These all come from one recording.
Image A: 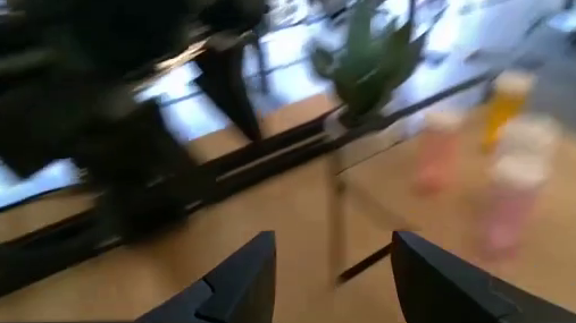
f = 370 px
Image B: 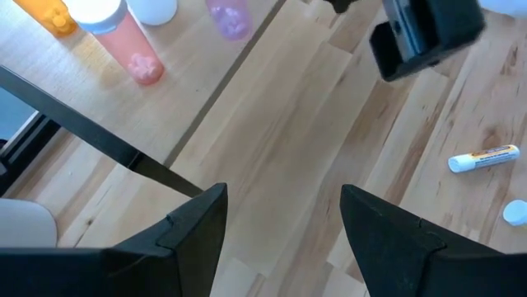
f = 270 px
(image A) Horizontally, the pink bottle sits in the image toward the right.
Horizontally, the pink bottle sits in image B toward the left.
